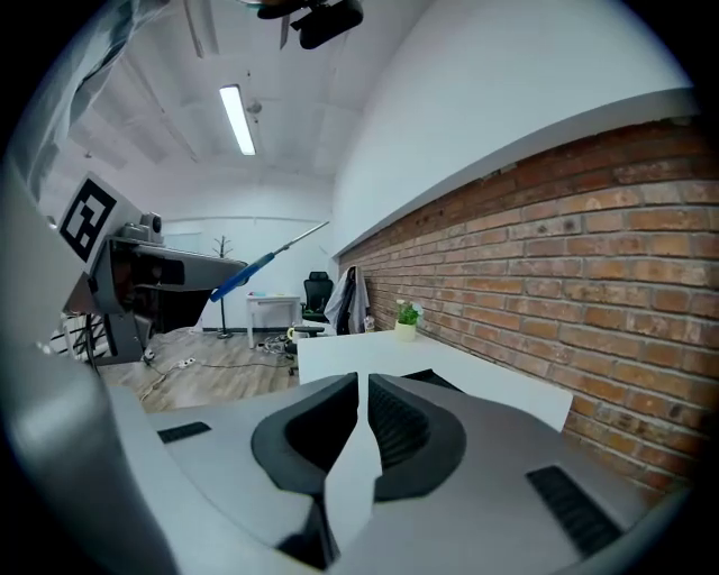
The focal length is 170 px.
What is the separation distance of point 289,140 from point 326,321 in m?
2.986

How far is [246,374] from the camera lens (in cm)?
156.9

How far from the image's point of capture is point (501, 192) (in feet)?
1.546

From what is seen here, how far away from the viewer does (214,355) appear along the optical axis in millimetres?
1873

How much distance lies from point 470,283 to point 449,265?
0.143m

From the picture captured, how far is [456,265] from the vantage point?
0.702 m

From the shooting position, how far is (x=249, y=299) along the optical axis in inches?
93.19

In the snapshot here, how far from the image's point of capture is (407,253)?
3.556 ft

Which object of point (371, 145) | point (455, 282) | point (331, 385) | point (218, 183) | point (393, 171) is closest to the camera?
point (331, 385)

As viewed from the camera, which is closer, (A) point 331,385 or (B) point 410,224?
(A) point 331,385

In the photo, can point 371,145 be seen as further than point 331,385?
Yes

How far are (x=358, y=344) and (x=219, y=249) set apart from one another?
354.2 centimetres

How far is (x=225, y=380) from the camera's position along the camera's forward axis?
138.7cm

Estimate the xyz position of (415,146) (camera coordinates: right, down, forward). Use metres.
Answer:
(0.281, -0.755, 0.725)

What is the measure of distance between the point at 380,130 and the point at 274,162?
2.710 metres

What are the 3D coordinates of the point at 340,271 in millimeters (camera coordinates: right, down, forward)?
(-395, -316, 3103)

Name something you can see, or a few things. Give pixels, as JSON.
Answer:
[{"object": "screwdriver", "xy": [256, 268]}]

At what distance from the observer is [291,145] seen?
229.0 centimetres
